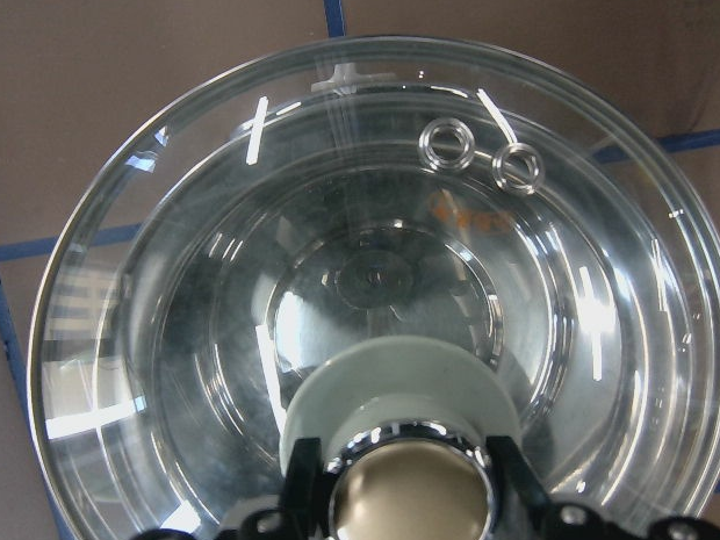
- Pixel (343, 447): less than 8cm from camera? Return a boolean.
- False
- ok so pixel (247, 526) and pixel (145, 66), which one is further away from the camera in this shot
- Pixel (145, 66).
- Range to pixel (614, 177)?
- 19.3cm.
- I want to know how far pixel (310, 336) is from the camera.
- 26.0cm.
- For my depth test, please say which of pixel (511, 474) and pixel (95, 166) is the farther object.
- Pixel (95, 166).
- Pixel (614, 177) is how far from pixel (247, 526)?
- 16.6cm.
